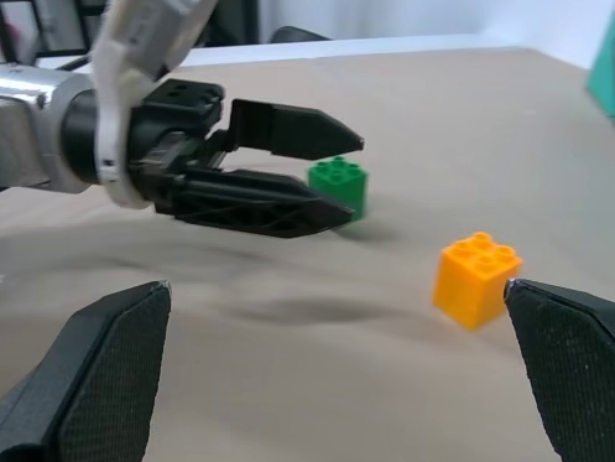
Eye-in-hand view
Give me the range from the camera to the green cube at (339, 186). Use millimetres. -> Approx. 322 mm.
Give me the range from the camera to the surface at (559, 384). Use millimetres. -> Approx. 82 mm.
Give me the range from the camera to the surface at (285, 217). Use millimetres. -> Approx. 195 mm.
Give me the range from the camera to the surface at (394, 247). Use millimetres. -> Approx. 326 mm.
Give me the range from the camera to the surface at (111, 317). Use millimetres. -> Approx. 74 mm.
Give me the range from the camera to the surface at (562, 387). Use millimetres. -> Approx. 82 mm.
